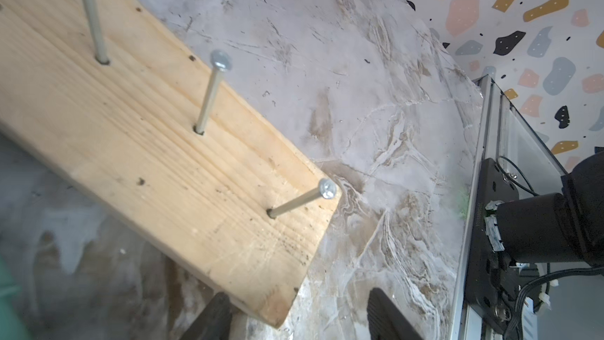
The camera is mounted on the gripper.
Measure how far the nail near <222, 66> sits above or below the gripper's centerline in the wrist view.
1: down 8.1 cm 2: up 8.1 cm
2

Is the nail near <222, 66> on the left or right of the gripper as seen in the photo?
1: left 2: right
1

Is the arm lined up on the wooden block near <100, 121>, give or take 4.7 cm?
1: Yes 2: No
2

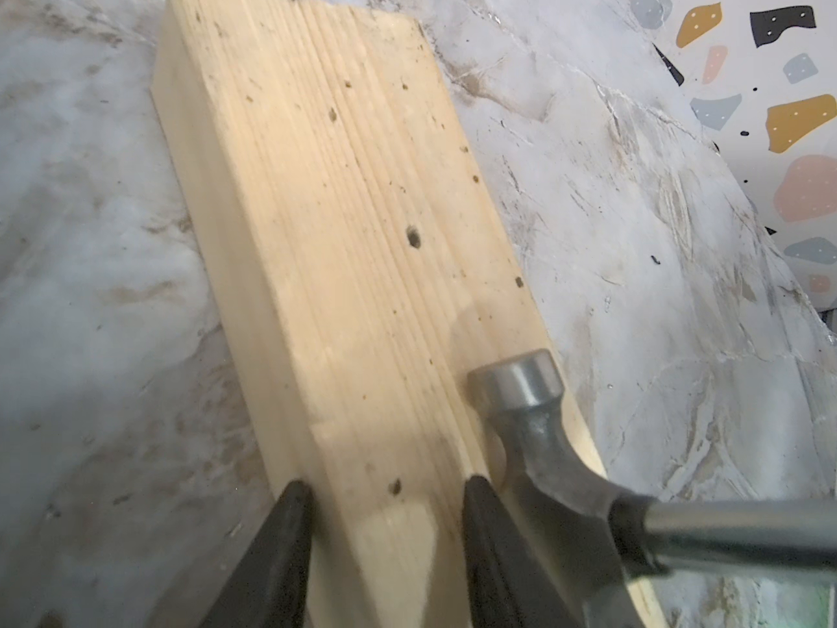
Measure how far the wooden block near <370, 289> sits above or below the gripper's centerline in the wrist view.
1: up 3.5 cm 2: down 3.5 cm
1

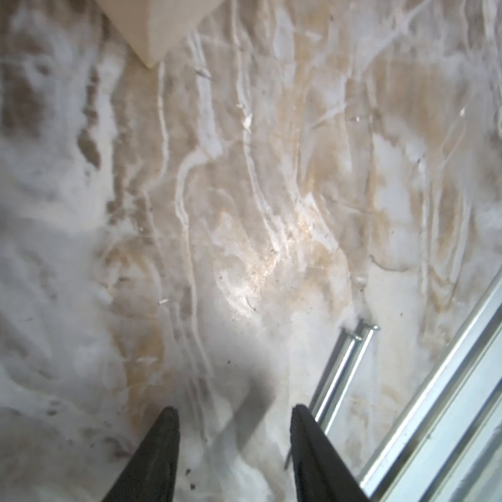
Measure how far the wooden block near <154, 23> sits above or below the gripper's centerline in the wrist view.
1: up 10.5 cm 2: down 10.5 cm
1

